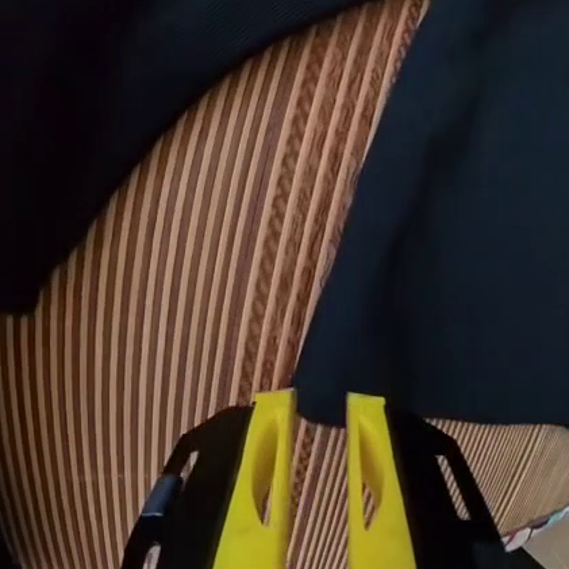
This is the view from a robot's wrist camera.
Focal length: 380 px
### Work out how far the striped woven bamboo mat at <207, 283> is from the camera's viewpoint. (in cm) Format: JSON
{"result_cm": 20.8}

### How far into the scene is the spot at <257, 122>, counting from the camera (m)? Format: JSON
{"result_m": 0.205}

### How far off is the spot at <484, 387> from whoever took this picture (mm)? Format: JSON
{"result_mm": 290}

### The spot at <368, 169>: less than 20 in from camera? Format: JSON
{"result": true}

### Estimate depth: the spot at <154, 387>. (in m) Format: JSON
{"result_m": 0.204}

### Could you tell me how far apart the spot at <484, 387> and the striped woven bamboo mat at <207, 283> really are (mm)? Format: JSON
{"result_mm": 244}

